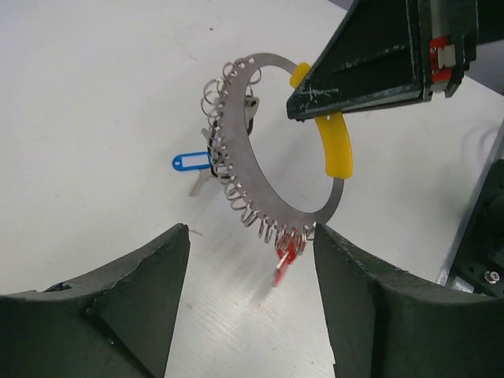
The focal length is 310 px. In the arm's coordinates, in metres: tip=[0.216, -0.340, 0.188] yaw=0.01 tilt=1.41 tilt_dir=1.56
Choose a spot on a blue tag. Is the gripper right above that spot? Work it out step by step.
Blue tag: pixel (194, 161)
Spot straight below the gripper: (227, 299)
Gap right in the picture ≈ -0.047 m
Gap up in the picture ≈ 0.152 m
Picture right, in the arm's axes = (cos(yaw), sin(yaw)) = (cos(0.01), sin(0.01)) = (1.000, 0.010)
Picture up, in the arm's axes = (-sin(yaw), cos(yaw)) = (-0.010, 1.000)
Move = gap right × picture right + gap up × picture up = -0.047 × (1.000, 0.010) + 0.152 × (-0.010, 1.000) = (-0.049, 0.152) m
New position = tip + move = (0.216, -0.340) + (-0.049, 0.152) = (0.167, -0.188) m
Distance to move = √((-0.049)² + 0.152²) = 0.160 m
Lined up (within 0.02 m)? 0.160 ≥ 0.02, so no
